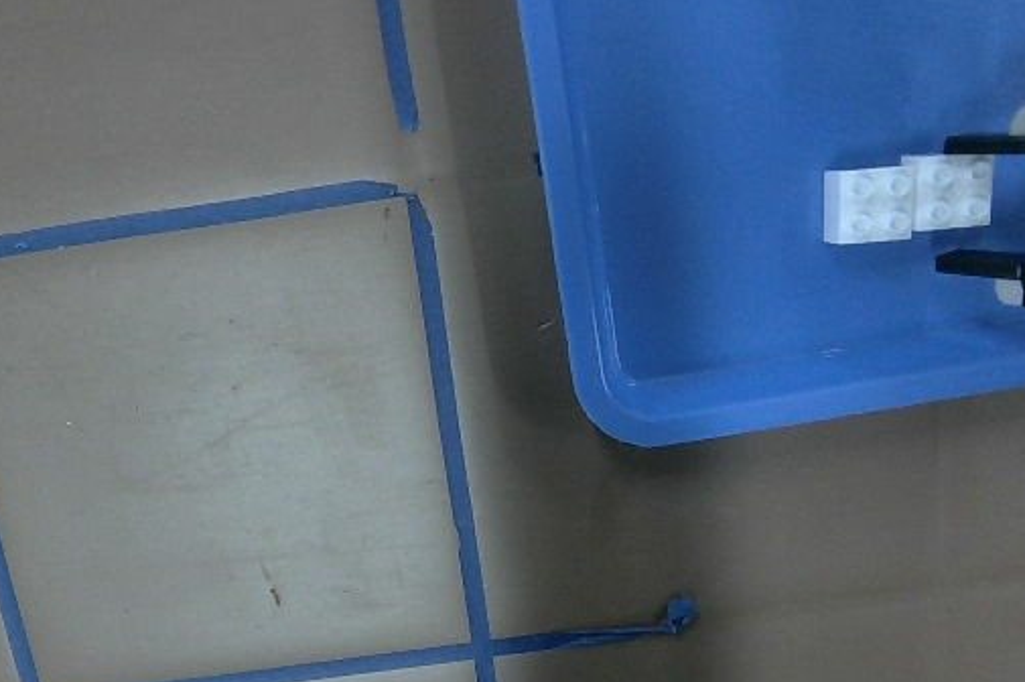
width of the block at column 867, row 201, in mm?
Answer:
Just about 36 mm.
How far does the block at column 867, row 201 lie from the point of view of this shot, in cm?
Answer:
41.4 cm.
